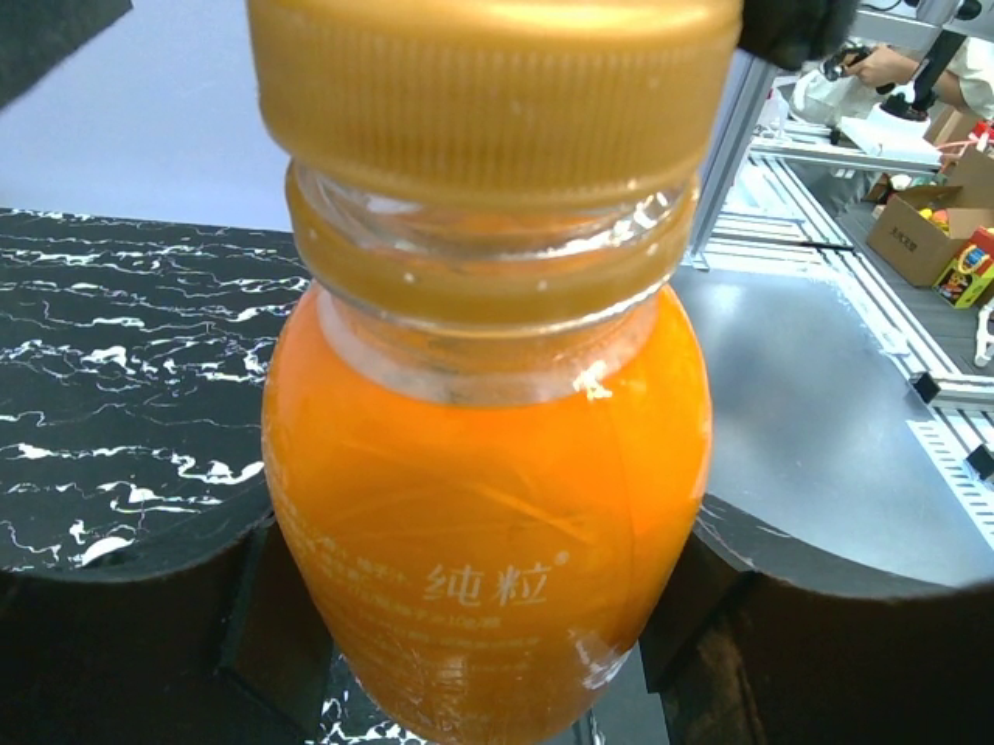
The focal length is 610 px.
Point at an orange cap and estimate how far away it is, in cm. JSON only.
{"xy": [491, 104], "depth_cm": 4.7}
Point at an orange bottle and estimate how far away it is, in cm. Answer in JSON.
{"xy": [488, 407], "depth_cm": 6.7}
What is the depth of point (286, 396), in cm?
7.7
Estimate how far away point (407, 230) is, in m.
0.056
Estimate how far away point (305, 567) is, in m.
0.086
